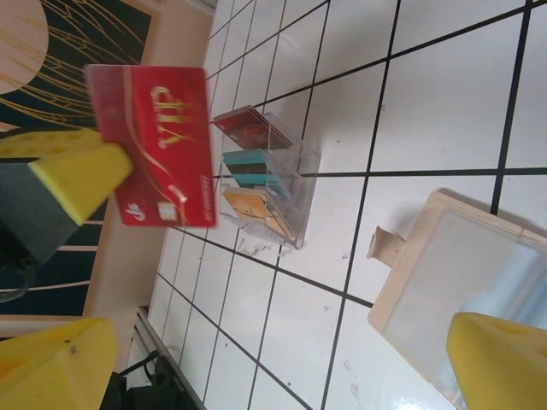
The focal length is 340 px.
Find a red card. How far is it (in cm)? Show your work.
Position in the image: (158, 150)
Edges: (144, 66), (157, 227)
Size in the image = √((157 - 144)² + (227 - 66)²) = 162 px
Physical size ≈ 8.3 cm
Depth = focal length × physical size / size in the image = 340 × 8.3 / 162 = 17.4 cm
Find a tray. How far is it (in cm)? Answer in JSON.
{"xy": [301, 171], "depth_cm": 34.0}
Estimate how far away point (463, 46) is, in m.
0.226
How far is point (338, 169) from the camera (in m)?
0.306
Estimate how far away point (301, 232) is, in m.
0.329
